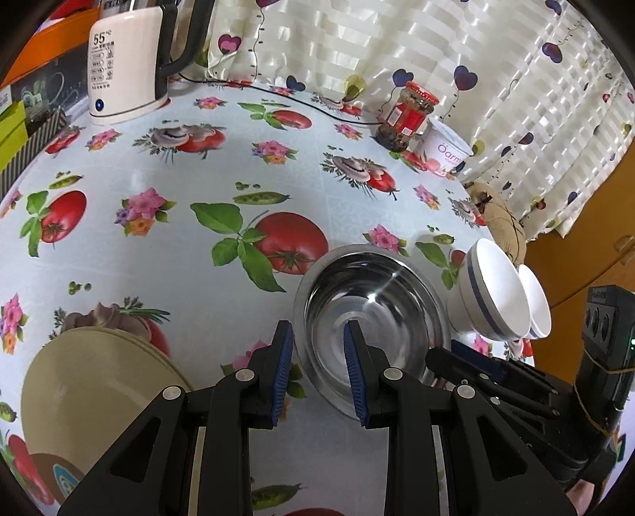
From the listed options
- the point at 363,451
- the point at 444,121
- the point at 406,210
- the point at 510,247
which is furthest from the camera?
the point at 510,247

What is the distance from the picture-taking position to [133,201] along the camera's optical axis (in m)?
0.18

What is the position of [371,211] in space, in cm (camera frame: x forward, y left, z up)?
(27.6, -6.5, 6.5)

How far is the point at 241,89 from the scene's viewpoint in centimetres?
36.0

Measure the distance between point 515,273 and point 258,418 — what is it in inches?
11.70

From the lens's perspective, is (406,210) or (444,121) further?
(444,121)

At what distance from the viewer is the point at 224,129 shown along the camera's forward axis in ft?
0.89

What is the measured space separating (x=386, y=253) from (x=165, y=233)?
180 millimetres

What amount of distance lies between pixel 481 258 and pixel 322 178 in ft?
0.66

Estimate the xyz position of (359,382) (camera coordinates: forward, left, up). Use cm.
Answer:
(7.9, -1.6, -4.1)

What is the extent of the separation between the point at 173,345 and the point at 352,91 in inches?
20.95

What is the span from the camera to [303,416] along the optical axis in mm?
144

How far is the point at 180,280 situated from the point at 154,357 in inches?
2.66

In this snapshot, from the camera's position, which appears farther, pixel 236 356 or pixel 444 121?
pixel 444 121

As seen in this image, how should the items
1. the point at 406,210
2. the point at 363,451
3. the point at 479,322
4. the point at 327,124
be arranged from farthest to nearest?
the point at 327,124 → the point at 406,210 → the point at 479,322 → the point at 363,451

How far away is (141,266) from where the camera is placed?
0.504 feet

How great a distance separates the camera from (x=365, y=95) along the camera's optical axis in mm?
419

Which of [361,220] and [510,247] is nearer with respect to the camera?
[361,220]

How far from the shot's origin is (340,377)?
0.511ft

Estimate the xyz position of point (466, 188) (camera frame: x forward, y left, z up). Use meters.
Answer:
(0.615, -0.462, 0.238)

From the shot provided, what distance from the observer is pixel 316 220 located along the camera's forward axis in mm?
237

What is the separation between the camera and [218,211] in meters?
0.20

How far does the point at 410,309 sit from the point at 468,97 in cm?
53.3
